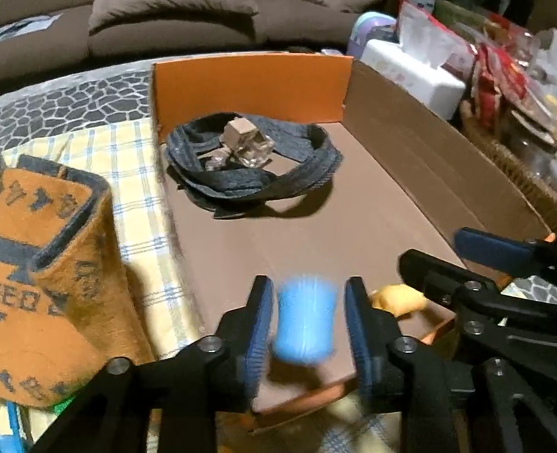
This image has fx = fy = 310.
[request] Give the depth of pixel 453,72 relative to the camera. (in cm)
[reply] It's about 42.0 cm away.
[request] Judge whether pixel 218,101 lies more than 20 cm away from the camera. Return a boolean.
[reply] true
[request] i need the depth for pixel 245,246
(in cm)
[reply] 24.6 cm.
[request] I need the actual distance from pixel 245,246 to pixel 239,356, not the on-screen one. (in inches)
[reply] 6.7 in
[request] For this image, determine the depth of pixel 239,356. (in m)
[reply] It's about 0.079 m away.
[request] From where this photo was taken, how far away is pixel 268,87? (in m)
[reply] Roughly 0.320 m from the viewpoint.
